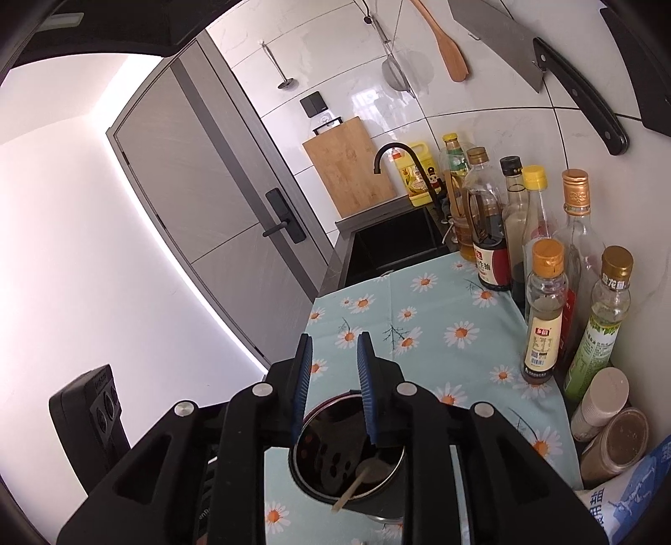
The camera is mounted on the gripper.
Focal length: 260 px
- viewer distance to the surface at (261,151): 1.00 m
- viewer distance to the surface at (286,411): 0.07 m
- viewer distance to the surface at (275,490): 0.29 m
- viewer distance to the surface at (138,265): 1.16 m
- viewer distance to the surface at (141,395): 0.94 m
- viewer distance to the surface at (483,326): 0.38 m
